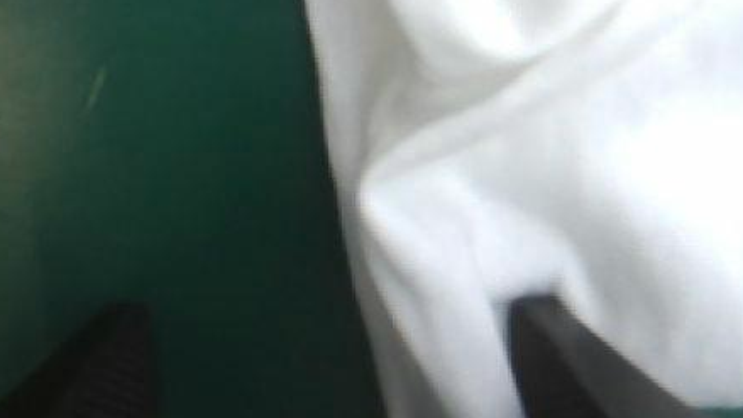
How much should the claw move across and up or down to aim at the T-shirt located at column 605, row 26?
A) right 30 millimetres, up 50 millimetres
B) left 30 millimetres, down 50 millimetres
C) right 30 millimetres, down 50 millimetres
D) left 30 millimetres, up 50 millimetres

A

